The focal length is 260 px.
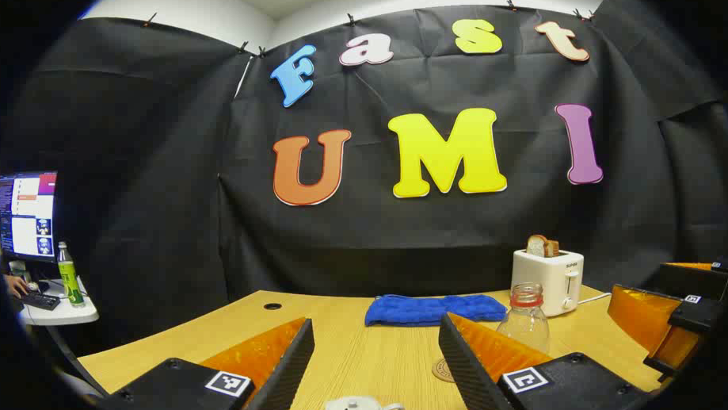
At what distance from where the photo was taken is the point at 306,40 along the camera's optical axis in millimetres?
980

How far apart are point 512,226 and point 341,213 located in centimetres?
52.0

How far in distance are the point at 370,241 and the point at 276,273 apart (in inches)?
15.48

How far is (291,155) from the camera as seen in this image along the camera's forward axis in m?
0.900

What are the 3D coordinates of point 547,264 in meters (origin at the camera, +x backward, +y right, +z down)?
(-0.420, 0.389, 0.139)

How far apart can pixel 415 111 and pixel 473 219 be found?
1.410 feet

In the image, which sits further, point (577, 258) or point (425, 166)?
point (425, 166)

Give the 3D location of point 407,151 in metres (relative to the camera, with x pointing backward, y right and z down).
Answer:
(-0.757, 0.133, -0.187)

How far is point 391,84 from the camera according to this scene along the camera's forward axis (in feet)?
2.654

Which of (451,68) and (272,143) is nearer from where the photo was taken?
(451,68)

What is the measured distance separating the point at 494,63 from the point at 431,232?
2.355ft

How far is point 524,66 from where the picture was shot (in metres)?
0.637

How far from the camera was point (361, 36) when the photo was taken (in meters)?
0.887

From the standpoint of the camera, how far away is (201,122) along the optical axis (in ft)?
2.824

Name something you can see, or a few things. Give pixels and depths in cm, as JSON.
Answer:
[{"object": "wooden table", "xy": [381, 358], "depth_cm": 38.0}]

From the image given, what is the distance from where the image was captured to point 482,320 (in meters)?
0.475

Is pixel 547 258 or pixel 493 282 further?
pixel 493 282

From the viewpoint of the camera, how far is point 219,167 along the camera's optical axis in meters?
0.940
